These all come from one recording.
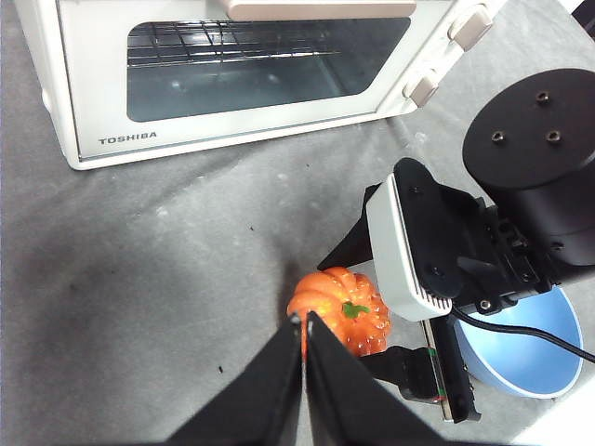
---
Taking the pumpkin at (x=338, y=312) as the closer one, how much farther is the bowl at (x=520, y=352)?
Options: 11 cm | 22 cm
11 cm
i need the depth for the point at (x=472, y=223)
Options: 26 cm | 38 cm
26 cm
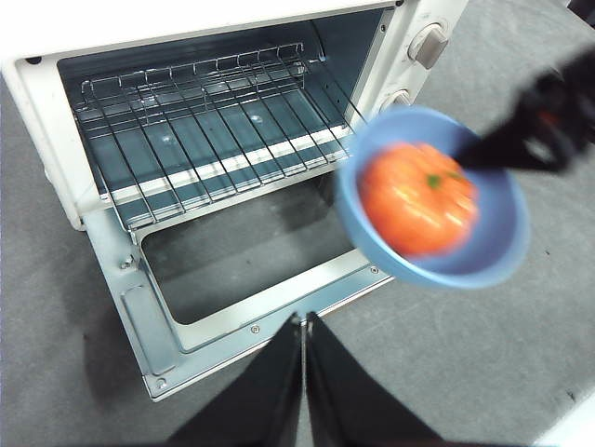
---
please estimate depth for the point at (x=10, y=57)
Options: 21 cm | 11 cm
21 cm
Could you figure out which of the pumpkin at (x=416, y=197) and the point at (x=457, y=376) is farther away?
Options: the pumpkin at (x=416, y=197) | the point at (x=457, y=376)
the point at (x=457, y=376)
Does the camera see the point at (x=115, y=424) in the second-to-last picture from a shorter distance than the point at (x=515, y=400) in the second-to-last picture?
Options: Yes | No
Yes
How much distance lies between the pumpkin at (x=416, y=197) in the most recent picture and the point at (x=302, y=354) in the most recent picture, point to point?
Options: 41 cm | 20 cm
20 cm
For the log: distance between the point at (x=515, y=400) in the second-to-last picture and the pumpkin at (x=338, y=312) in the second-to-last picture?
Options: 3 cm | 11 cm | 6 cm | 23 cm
23 cm
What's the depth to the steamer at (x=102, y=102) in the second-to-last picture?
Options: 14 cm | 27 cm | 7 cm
27 cm
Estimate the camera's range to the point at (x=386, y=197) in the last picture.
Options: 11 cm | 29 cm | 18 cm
29 cm
